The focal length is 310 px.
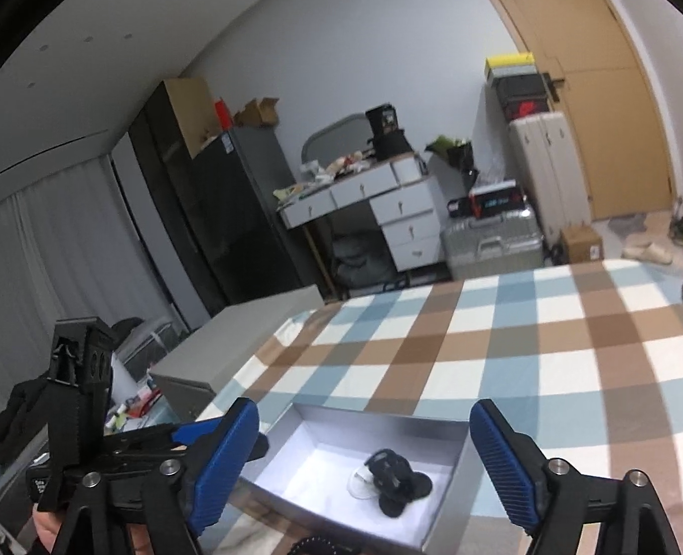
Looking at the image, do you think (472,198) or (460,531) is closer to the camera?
(460,531)

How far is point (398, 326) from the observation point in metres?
0.477

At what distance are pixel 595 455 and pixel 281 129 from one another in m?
2.571

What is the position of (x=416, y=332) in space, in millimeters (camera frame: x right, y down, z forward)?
(109, 80, 439)

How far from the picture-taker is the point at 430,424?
7.71 inches

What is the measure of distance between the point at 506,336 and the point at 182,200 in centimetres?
270.6

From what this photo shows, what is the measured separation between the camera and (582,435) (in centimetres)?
16.6

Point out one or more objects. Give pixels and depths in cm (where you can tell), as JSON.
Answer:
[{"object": "clear round case", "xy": [360, 483]}, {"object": "open grey box", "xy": [383, 423], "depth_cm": 22.5}]

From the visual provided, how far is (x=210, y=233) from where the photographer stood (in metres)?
2.380

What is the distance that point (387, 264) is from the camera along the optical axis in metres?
1.961

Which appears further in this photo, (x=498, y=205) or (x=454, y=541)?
(x=498, y=205)

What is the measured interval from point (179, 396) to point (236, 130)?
186.3cm

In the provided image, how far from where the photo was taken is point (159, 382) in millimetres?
680

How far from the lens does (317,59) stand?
1.876 meters

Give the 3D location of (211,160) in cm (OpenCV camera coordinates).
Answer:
(-95.5, -87.5, 201.4)

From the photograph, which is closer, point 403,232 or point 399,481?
point 399,481

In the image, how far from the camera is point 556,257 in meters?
1.286

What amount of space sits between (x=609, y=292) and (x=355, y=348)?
15.40 inches
